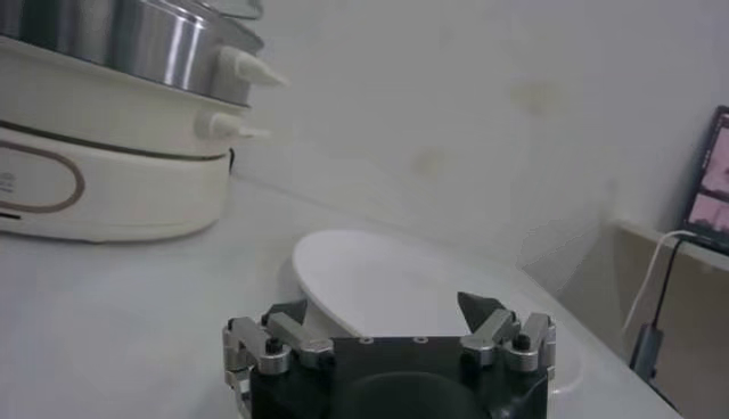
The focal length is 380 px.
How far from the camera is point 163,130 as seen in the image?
0.325m

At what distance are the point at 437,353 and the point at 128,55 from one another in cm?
31.1

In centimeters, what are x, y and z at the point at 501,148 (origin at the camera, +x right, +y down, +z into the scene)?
(25.6, -12.9, 71.2)

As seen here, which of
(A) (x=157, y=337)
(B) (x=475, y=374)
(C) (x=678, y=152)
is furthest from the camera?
(C) (x=678, y=152)

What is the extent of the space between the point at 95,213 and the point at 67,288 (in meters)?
0.075

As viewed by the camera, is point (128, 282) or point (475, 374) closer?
point (475, 374)

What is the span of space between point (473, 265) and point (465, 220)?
10.8 centimetres

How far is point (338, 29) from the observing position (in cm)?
66.6

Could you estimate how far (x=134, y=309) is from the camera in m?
0.268

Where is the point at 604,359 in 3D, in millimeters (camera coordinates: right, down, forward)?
(280, 169, 439)

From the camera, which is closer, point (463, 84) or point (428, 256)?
point (428, 256)

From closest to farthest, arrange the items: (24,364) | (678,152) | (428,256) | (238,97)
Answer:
(24,364), (238,97), (428,256), (678,152)

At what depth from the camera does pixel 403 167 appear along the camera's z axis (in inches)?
28.23

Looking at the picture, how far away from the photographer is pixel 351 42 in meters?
0.670

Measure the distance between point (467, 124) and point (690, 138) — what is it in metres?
0.438

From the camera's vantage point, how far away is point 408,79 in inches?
26.86

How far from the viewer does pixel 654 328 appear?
551 mm

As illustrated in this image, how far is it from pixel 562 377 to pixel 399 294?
178 millimetres

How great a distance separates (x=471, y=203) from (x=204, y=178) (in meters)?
0.509

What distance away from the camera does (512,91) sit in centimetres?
69.0

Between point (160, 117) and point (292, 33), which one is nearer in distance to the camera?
point (160, 117)

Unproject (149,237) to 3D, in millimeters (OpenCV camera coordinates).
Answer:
(-207, 20, 355)

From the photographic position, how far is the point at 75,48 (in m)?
0.270
